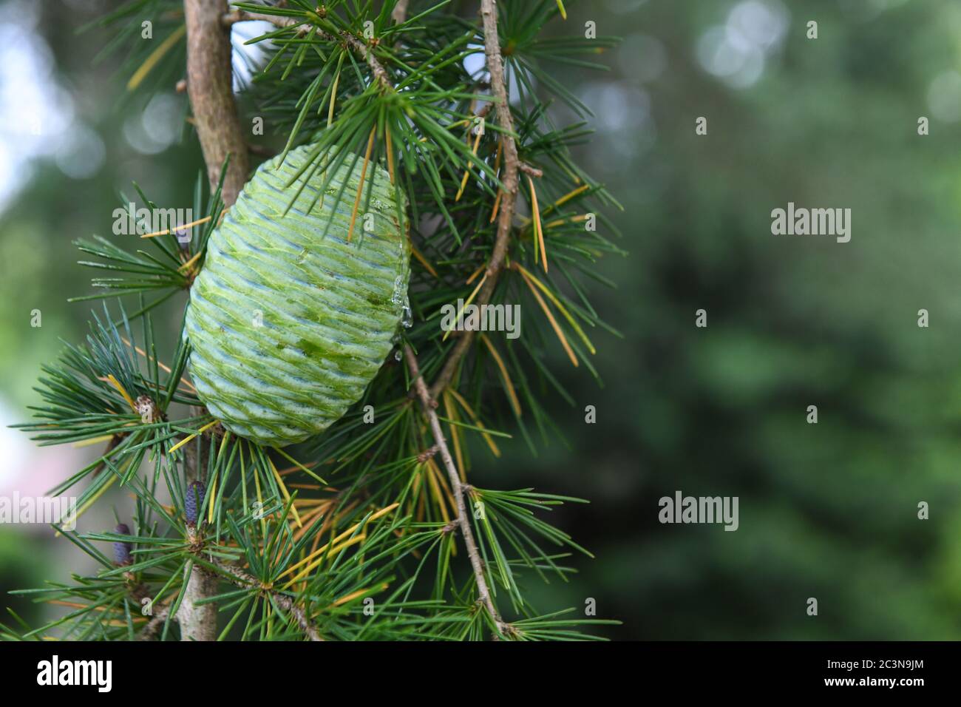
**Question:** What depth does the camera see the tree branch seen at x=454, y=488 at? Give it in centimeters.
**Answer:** 28.5 centimeters from the camera.

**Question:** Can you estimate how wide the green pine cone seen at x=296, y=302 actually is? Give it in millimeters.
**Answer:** 56 millimeters or so.

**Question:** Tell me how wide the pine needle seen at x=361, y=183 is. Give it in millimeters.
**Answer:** Around 1 millimeter, I'd say.

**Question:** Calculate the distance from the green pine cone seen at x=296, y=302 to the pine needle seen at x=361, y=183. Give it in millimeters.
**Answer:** Estimated: 37 millimeters.

